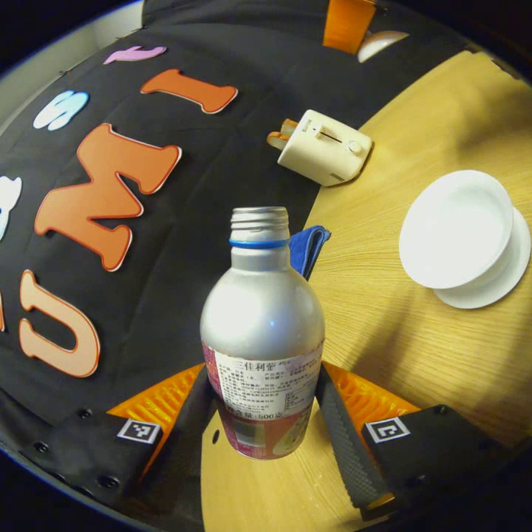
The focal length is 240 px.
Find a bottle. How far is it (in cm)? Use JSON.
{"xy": [261, 315], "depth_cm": 9.1}
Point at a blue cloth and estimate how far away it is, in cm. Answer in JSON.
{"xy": [307, 241], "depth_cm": 44.0}
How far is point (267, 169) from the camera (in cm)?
54.3
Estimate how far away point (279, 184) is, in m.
0.56
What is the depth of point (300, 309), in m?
0.10
